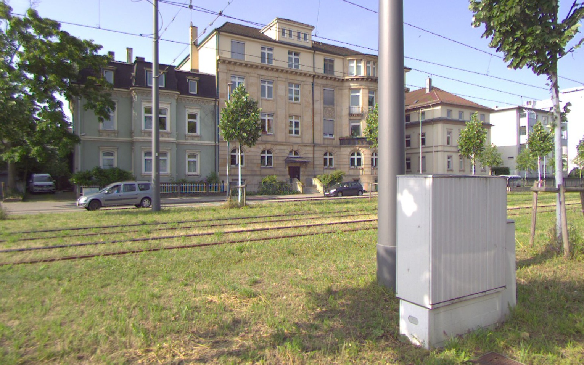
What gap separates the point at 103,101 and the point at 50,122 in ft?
13.0

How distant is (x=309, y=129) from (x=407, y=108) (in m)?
24.7

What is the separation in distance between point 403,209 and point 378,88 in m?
2.05

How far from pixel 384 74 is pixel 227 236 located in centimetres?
557

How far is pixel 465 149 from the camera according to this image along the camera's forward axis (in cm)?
2969

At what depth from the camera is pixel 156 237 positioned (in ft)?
28.2

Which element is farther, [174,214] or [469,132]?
[469,132]

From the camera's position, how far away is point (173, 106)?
35.0 m

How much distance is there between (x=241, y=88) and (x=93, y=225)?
404 inches

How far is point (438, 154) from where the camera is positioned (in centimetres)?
5728

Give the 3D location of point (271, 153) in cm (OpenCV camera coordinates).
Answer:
(-236, -315, 4237)

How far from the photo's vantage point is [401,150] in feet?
16.0

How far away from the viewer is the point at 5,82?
43.4 ft

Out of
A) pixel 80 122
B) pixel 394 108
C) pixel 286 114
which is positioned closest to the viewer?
pixel 394 108

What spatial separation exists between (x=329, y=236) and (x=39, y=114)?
86.3ft

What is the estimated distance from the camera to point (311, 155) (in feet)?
147

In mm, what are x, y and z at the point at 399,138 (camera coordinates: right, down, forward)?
(1351, -537, 4778)

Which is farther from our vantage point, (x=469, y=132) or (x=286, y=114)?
(x=286, y=114)

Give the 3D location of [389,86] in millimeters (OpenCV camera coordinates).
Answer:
(1231, -1170, 4786)

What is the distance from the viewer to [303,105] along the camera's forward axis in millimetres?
44212

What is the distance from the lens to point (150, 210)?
14.9 m

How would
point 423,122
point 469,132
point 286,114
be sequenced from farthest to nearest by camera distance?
1. point 423,122
2. point 286,114
3. point 469,132

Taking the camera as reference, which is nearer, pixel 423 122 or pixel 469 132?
pixel 469 132
